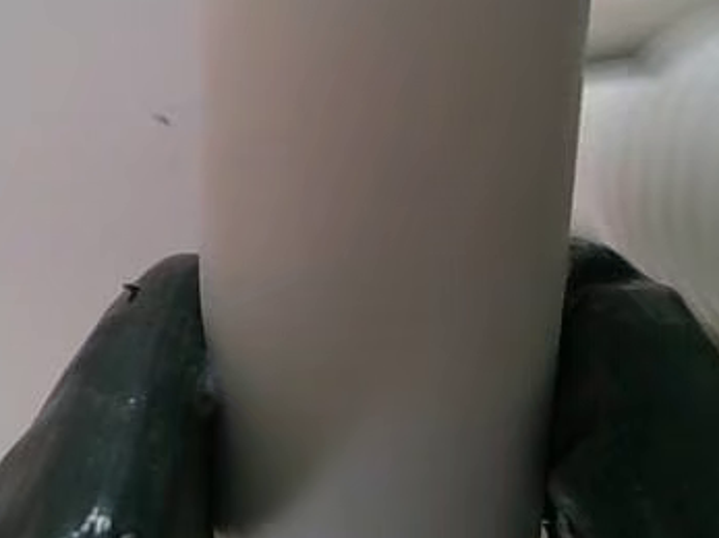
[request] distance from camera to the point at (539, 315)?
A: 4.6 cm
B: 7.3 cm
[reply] B
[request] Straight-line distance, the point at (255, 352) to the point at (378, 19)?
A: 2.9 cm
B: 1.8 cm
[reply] A
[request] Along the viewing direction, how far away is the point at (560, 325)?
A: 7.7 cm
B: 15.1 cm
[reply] A
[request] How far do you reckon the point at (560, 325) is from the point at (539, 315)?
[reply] 0.5 cm
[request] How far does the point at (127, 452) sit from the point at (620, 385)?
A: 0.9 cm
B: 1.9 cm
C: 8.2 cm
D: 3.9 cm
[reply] D
